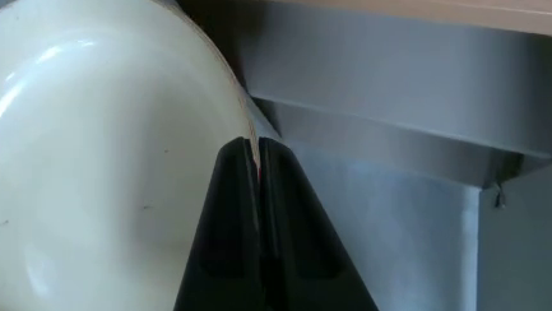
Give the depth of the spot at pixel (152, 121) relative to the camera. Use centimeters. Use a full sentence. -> The spot at pixel (152, 121) is at a depth of 16.3 centimeters.
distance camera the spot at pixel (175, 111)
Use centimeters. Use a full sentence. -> Relative to the camera, the spot at pixel (175, 111) sits at a depth of 16.0 centimeters.
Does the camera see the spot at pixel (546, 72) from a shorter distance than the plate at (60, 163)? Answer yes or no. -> no
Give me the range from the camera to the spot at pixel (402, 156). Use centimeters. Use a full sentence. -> Along the camera's viewing axis, the spot at pixel (402, 156) is 81.2 centimeters out.
